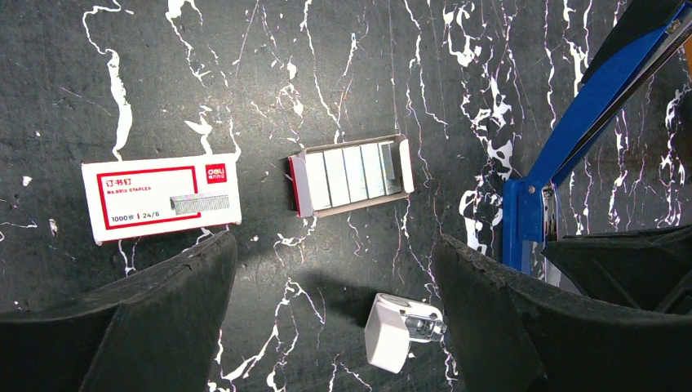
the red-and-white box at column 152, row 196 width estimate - 4 cm
